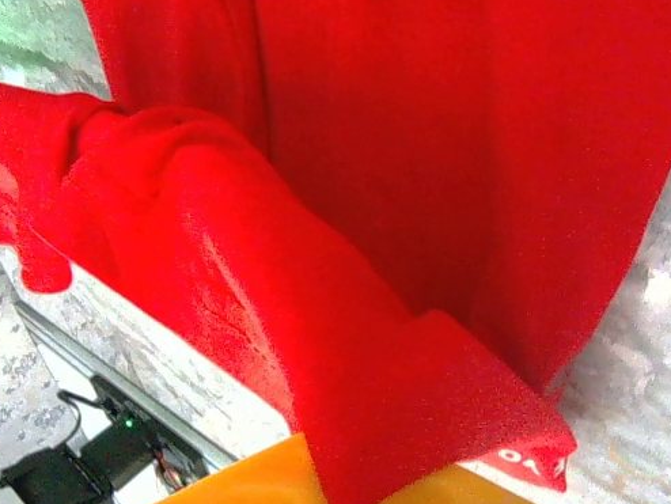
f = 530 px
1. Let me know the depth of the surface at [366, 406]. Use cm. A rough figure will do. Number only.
8
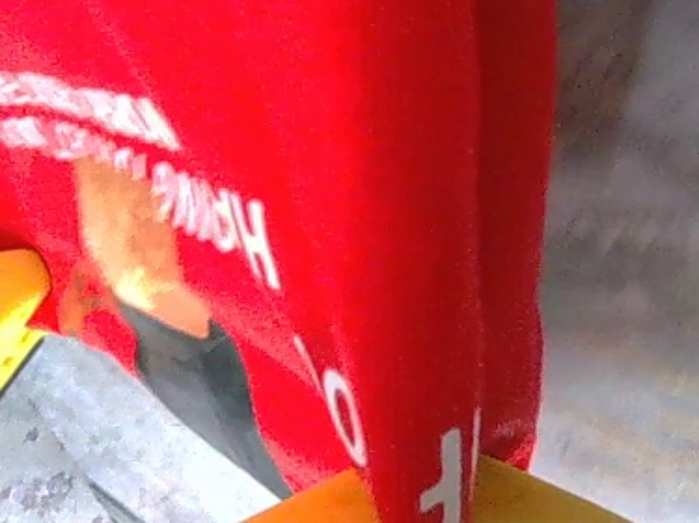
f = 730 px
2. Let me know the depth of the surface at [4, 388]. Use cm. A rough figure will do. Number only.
28
